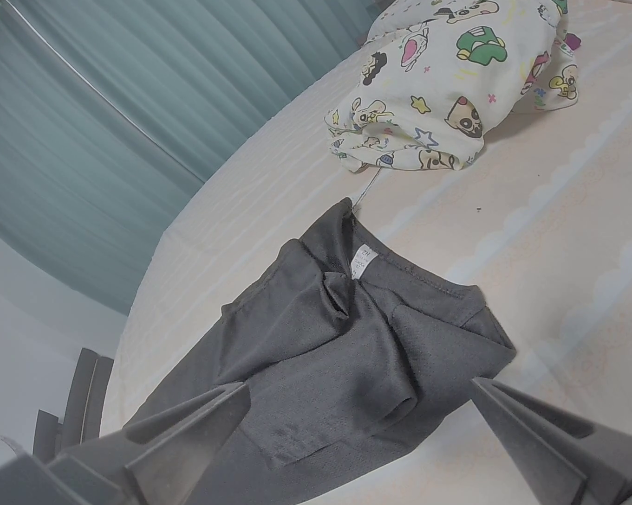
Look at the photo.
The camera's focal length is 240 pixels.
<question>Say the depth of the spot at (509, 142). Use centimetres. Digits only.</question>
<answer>16.8</answer>
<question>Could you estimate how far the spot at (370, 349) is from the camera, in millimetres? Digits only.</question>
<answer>144</answer>
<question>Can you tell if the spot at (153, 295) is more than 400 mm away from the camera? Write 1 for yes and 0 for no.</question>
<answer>1</answer>
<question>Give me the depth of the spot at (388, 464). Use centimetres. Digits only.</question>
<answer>10.2</answer>
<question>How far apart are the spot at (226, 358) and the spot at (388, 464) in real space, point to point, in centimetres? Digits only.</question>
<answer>19.0</answer>
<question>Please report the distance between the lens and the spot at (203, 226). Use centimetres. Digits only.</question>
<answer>67.7</answer>
